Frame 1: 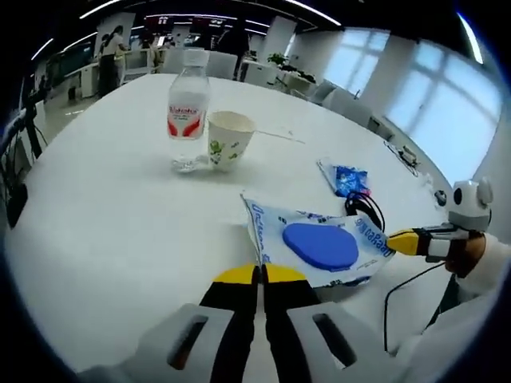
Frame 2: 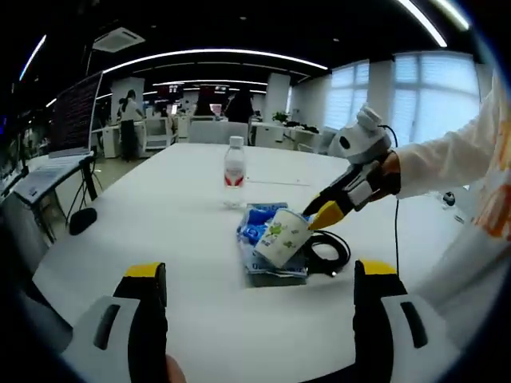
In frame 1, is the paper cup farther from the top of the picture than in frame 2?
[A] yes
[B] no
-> B
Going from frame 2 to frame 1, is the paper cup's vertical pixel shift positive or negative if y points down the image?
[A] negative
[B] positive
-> A
